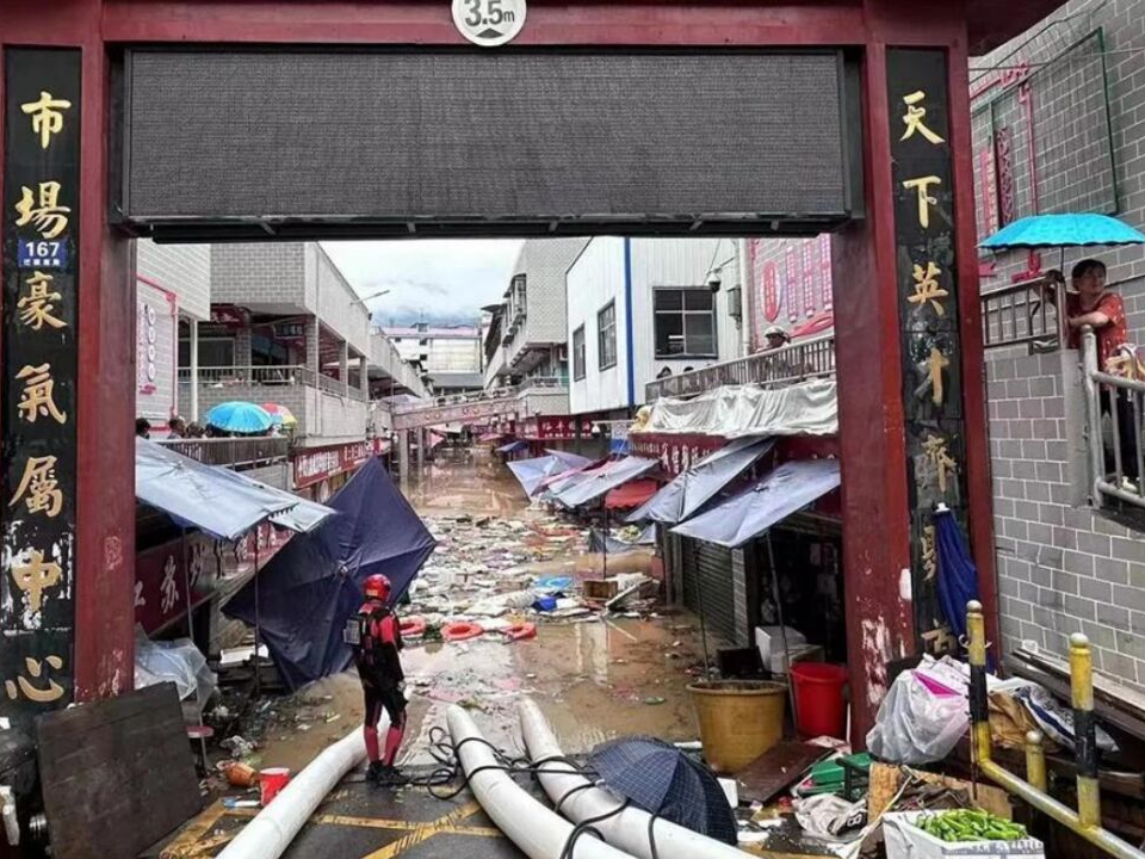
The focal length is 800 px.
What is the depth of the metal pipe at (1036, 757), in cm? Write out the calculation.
Endpoints: (1033, 730), (1037, 789)
Physical span ≈ 33.3 cm
Span in pixels = sqrt((1037 - 1033)^2 + (789 - 730)^2) = 59 px
Depth = focal length * physical span / span in pixels = 800 * 33.3 / 59 = 451.5 cm
